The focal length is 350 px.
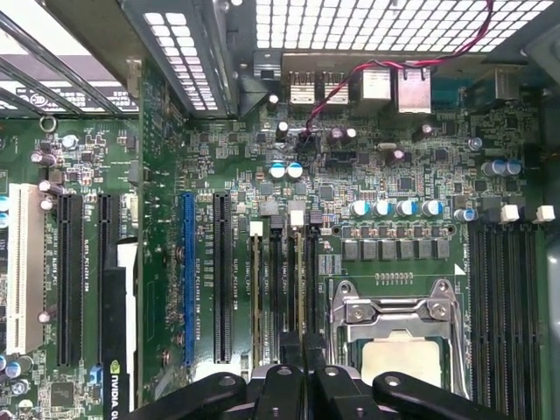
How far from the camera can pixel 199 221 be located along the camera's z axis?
0.627ft

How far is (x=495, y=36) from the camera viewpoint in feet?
0.49

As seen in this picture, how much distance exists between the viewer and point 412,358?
0.19 metres

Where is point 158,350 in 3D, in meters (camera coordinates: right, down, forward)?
(-0.047, 0.053, 0.136)

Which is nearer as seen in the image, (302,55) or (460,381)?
(302,55)

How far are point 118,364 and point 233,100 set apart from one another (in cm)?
12.7

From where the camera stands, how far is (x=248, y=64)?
0.17m

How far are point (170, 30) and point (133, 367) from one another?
113 millimetres

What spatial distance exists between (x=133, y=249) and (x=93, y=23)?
74 millimetres

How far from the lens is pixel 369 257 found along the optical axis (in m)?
0.19

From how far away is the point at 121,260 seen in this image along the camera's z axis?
4.93 inches

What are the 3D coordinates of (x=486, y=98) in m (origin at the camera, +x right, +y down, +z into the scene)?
(0.111, -0.062, 0.184)

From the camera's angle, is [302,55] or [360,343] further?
[360,343]

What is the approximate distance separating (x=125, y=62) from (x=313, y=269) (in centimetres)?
13.2

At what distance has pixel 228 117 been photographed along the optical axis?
0.633ft

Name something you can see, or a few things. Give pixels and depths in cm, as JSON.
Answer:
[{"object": "CPU socket", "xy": [402, 332], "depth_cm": 18.8}]

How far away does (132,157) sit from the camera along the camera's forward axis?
192mm
